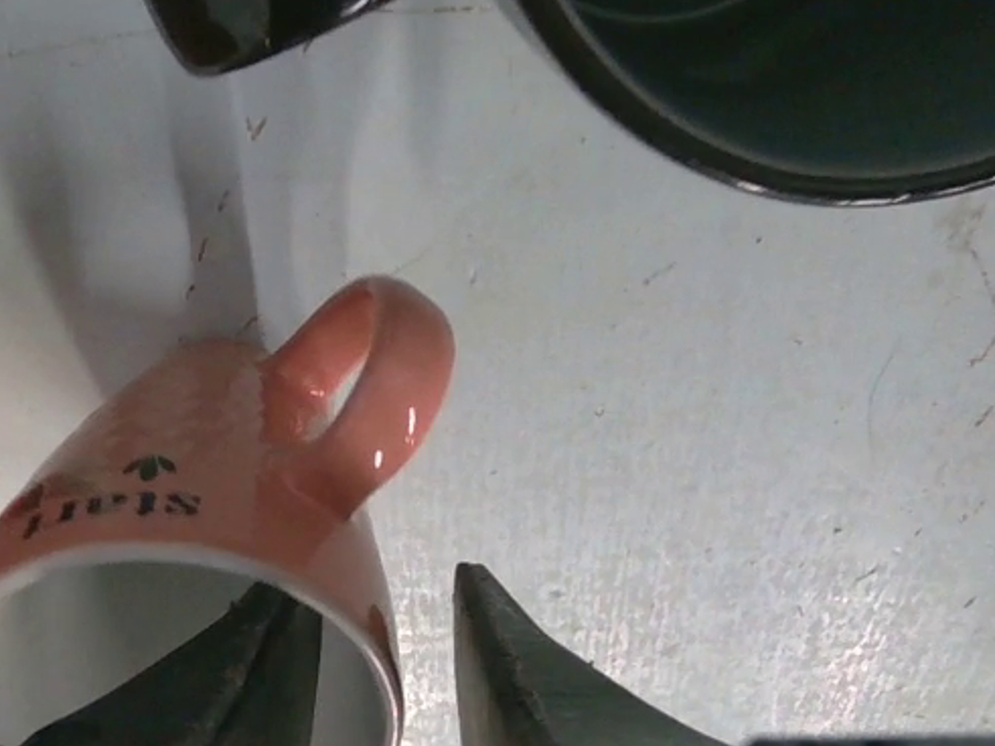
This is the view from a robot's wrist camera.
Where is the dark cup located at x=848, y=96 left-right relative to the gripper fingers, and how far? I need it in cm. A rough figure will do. 5 cm right
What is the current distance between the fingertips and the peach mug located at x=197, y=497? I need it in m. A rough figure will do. around 0.04 m
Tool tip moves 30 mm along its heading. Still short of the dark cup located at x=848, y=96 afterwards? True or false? false
